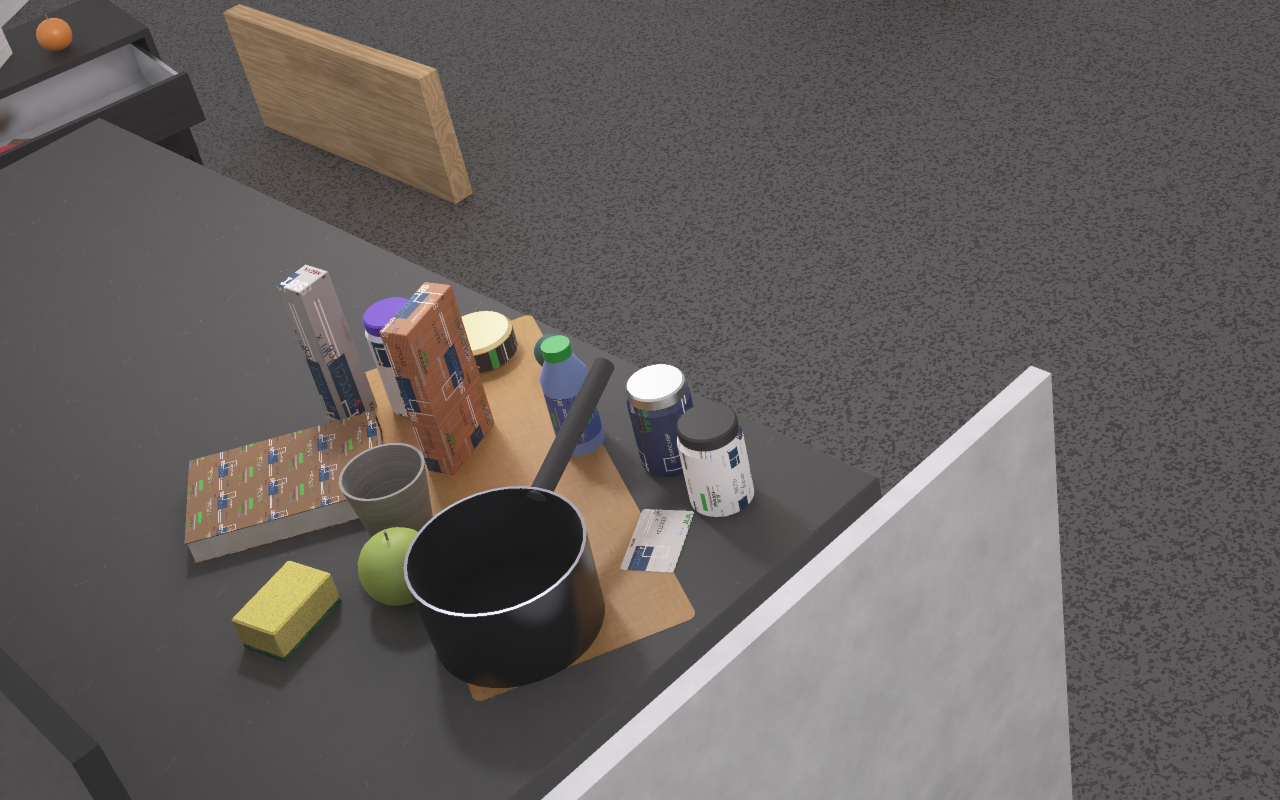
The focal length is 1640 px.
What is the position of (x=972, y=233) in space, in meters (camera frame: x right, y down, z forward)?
(0.617, -0.309, 3.042)

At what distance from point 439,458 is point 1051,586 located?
25.22 inches

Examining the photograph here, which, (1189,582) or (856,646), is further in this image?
(1189,582)

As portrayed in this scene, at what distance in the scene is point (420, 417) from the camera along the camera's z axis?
169.7 centimetres

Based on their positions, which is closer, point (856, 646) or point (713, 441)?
point (856, 646)

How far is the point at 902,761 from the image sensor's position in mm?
1404

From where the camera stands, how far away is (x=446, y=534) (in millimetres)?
1551

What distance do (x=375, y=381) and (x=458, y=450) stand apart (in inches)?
8.51

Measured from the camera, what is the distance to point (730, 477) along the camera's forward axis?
1.568 m

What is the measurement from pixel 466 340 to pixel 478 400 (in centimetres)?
7.3

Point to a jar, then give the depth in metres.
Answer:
[658,416], 1.613 metres

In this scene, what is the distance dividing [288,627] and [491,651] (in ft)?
0.744

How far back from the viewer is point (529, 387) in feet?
6.018

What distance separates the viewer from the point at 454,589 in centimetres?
157.9

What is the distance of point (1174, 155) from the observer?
10.235 feet

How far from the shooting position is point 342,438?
1775mm

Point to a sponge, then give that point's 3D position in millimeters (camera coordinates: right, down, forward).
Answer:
[287, 611], at (-334, 201, 1555)

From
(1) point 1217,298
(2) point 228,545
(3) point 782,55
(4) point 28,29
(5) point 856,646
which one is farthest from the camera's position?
(3) point 782,55

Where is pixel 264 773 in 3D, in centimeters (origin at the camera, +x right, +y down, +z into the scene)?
(-33.3, 33.1, 145.1)
